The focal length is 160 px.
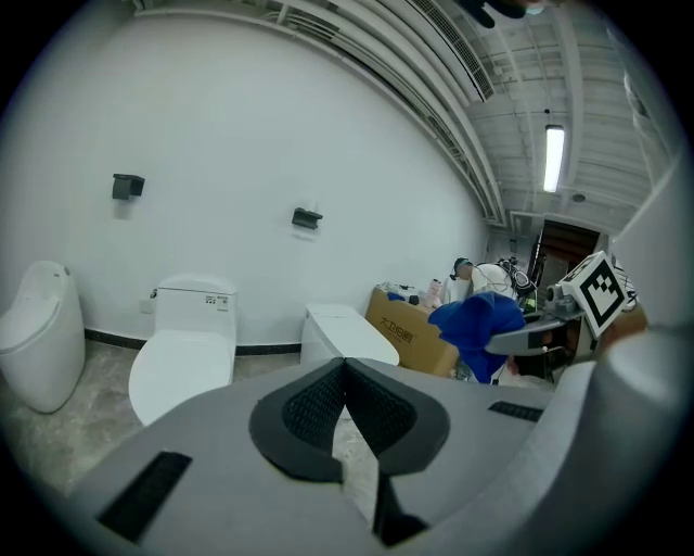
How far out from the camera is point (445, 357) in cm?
100.0

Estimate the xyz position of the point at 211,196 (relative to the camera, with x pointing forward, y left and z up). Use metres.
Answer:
(0.709, 0.747, 0.478)

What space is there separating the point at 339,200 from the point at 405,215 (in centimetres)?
74.7

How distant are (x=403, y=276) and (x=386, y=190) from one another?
920 millimetres

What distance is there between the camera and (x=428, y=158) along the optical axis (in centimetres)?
148.6

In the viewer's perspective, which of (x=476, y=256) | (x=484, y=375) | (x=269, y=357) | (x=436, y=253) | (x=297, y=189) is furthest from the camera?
(x=476, y=256)

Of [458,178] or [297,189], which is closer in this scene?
[297,189]

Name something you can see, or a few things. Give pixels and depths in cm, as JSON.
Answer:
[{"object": "cloth", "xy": [477, 323], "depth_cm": 16.1}]

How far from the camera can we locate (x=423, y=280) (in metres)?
2.023

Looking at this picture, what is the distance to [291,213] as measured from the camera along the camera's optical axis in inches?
38.73

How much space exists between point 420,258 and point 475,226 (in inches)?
81.41

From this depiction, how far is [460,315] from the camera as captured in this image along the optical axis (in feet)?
0.592

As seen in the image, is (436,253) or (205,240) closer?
(205,240)

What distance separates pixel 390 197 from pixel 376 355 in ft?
4.283

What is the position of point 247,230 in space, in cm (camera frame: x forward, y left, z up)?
(87.8, 58.4, 30.2)

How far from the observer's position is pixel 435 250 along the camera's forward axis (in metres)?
1.993

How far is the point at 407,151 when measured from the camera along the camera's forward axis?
4.284 feet

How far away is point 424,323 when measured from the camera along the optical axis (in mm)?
1094
